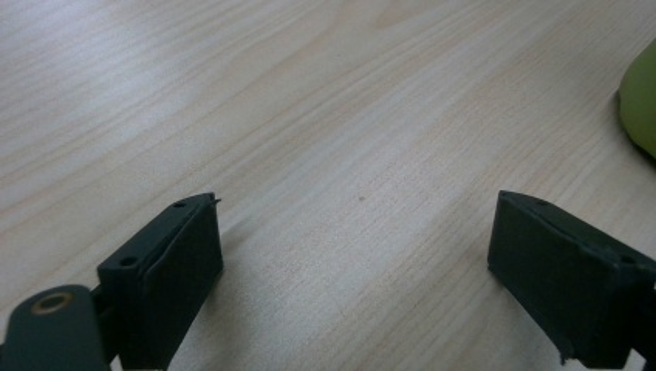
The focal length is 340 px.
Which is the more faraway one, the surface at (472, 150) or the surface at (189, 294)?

Of the two, the surface at (472, 150) and the surface at (189, 294), the farther is the surface at (472, 150).

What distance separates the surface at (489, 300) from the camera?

In camera coordinates, the surface at (489, 300) has a depth of 9.7 centimetres.

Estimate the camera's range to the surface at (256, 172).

From the viewpoint of this photo, the surface at (256, 172) is 11.8 centimetres away.

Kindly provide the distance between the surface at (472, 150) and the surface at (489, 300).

As the crow flies, the surface at (472, 150) to the surface at (489, 300) is 5.3 centimetres.

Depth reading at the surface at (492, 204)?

The z-distance from the camera to the surface at (492, 204) is 11.2 centimetres.

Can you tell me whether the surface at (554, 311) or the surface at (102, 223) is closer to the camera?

Looking at the surface at (554, 311) and the surface at (102, 223), the camera sits closer to the surface at (554, 311).

